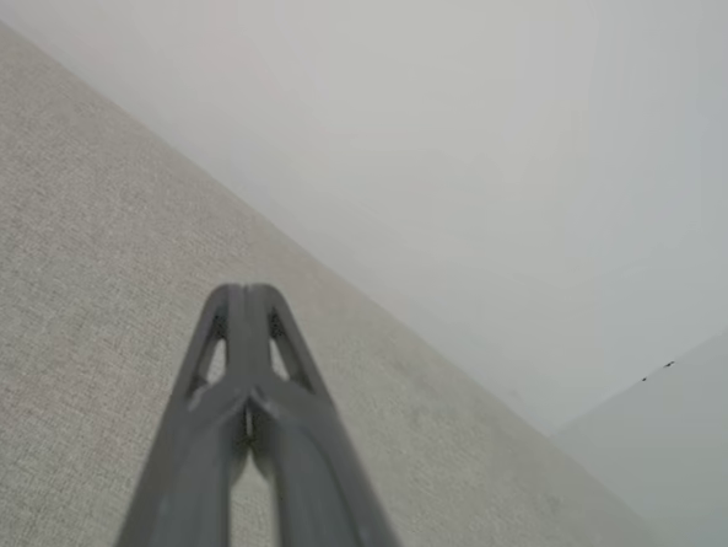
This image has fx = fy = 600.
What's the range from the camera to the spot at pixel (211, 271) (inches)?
14.2 inches.
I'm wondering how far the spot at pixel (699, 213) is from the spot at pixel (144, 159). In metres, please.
0.630 metres.
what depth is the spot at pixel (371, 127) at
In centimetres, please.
64.2 centimetres.
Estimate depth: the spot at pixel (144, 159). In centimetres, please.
40.1 centimetres.
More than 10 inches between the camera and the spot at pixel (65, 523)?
No.
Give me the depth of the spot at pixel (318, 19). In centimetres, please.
56.9 centimetres.
